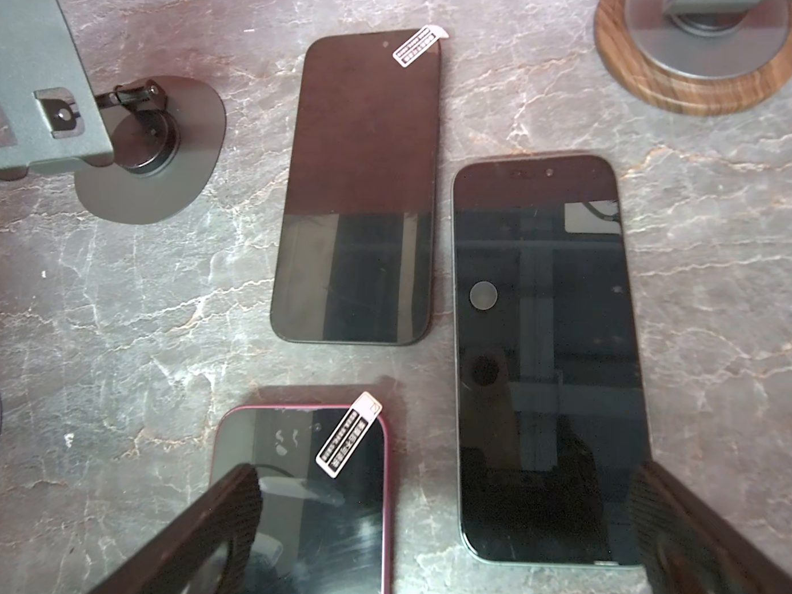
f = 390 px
<question>Determine whether the pink-cased phone near (x=314, y=499) or the wood-ringed stand near (x=705, y=71) is closer to the camera.
(1) the wood-ringed stand
(2) the pink-cased phone</question>
<answer>(2)</answer>
<question>I'm about to grab the dark phone near (x=545, y=362). How wide is it?
(1) 16.7 cm
(2) 4.4 cm
(3) 6.9 cm
(4) 10.8 cm</question>
<answer>(3)</answer>
<question>Depth estimate for the grey stand near (x=5, y=53), please.
(1) 14.0 cm
(2) 8.7 cm</question>
<answer>(1)</answer>
